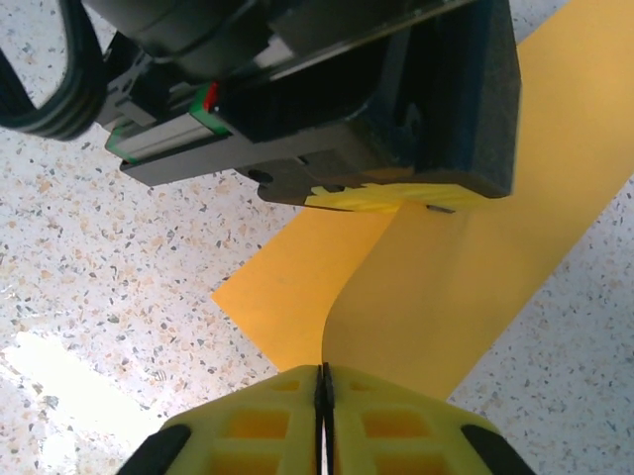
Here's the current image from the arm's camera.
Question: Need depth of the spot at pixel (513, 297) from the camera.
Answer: Roughly 17.3 cm from the viewpoint.

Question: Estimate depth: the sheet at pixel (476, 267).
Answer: 17.3 cm from the camera.

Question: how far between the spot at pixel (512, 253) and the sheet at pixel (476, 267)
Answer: Straight line: 1.9 cm.

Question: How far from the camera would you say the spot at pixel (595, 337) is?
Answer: I'd say 17.6 cm.

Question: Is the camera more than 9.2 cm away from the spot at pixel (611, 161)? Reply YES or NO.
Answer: YES

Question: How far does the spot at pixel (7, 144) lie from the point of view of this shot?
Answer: 16.7 cm.

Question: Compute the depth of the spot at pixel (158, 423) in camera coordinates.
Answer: Roughly 15.5 cm.

